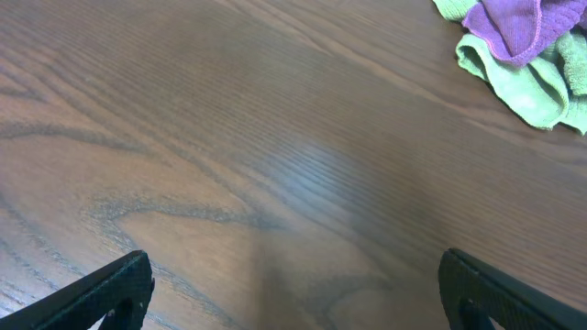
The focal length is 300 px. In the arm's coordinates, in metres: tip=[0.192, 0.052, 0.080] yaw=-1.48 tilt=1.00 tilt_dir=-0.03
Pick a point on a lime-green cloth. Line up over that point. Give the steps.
Lime-green cloth: at (547, 100)
Spot straight below the gripper: (261, 306)
Gap right in the image ≈ 0.282 m
Gap up in the image ≈ 0.198 m
Image right, in the arm's axes = (cos(yaw), sin(yaw)) = (cos(-1.48), sin(-1.48)) = (0.091, -0.996)
Image up, in the arm's axes = (-sin(yaw), cos(yaw)) = (0.996, 0.091)
Move = gap right × image right + gap up × image up = 0.282 × (0.091, -0.996) + 0.198 × (0.996, 0.091) = (0.223, -0.263) m
Target = tip + move = (0.192, 0.052) + (0.223, -0.263) = (0.415, -0.211) m
Length of the move = √(0.223² + (-0.263)²) = 0.345 m
Lined up already (within 0.02 m)? 0.345 ≥ 0.02, so no
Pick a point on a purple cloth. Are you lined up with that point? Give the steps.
Purple cloth: at (518, 26)
Spot straight below the gripper: (261, 306)
Gap right in the image ≈ 0.236 m
Gap up in the image ≈ 0.254 m
Image right, in the arm's axes = (cos(yaw), sin(yaw)) = (cos(-1.48), sin(-1.48)) = (0.091, -0.996)
Image up, in the arm's axes = (-sin(yaw), cos(yaw)) = (0.996, 0.091)
Move = gap right × image right + gap up × image up = 0.236 × (0.091, -0.996) + 0.254 × (0.996, 0.091) = (0.274, -0.212) m
Target = tip + move = (0.192, 0.052) + (0.274, -0.212) = (0.466, -0.160) m
Length of the move = √(0.274² + (-0.212)²) = 0.346 m
Lined up (within 0.02 m)? 0.346 ≥ 0.02, so no
